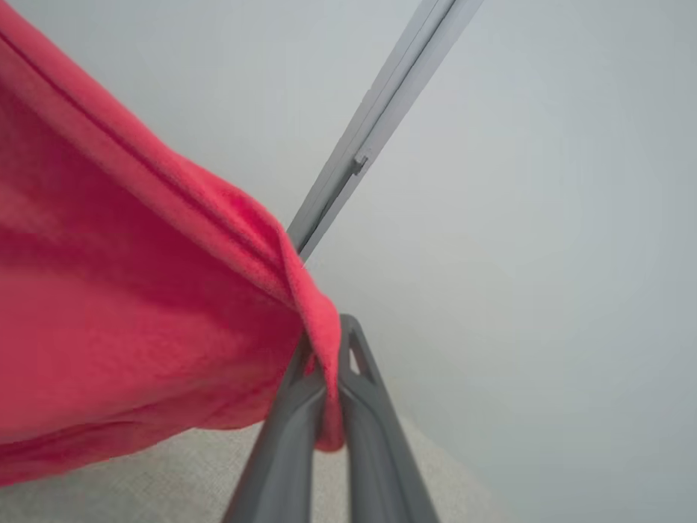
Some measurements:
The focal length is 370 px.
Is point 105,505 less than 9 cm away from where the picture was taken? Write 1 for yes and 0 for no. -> 0
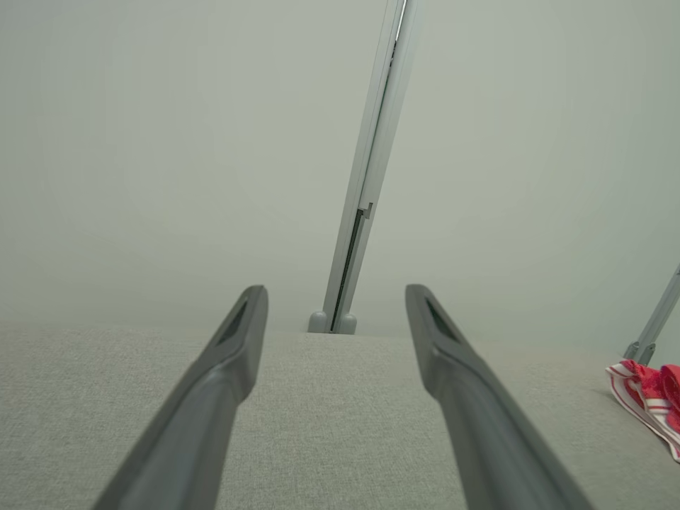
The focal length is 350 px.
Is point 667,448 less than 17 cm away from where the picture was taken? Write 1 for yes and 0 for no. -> 0
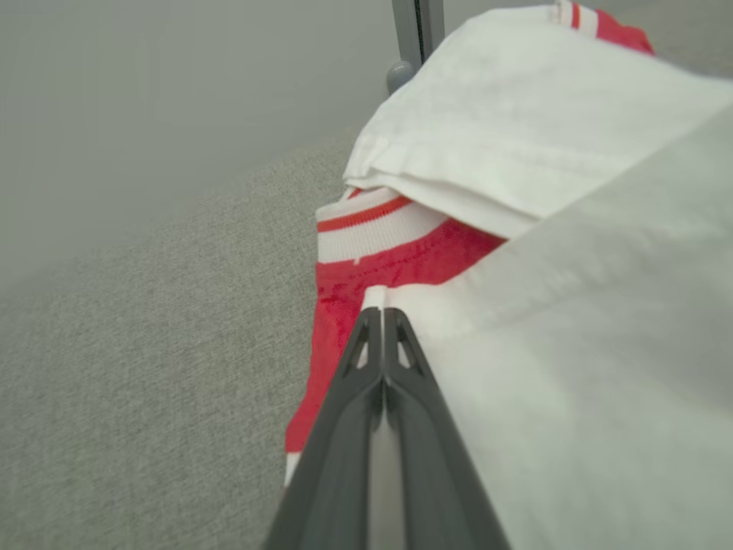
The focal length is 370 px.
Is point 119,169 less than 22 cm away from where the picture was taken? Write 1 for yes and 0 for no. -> 0
